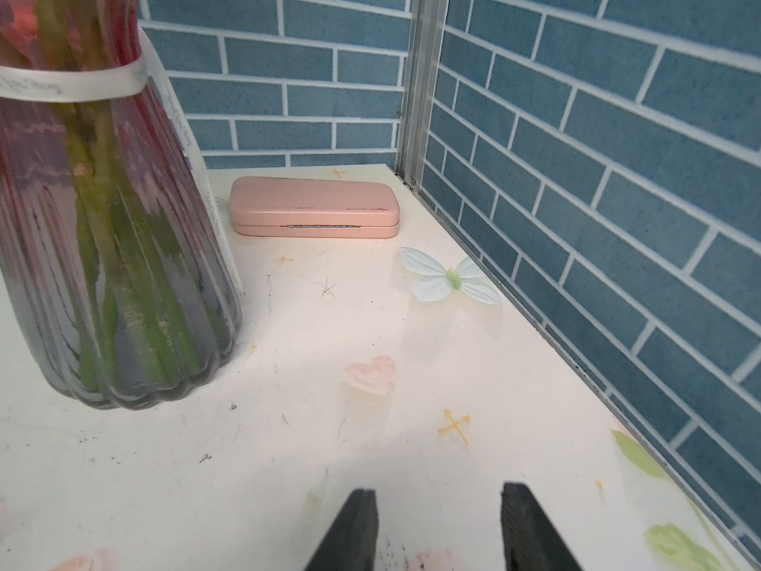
1. camera to the pink case at pixel 314,207 distance pls
I'd say 383 mm.
2. In the gripper's frame, what's the up/down move from the current aim to the purple-pink vase at pixel 80,228?
Offset is 36 mm up.
3. Does the pink case at pixel 314,207 lie on the left-hand or right-hand side of the gripper?
Going by the photo, left.
4. How far is the purple-pink vase at pixel 80,228 from where the picture was taken?
About 164 mm from the camera.
5. How far left or right of the fingertips is the purple-pink vase at pixel 80,228?
It's 153 mm to the left.
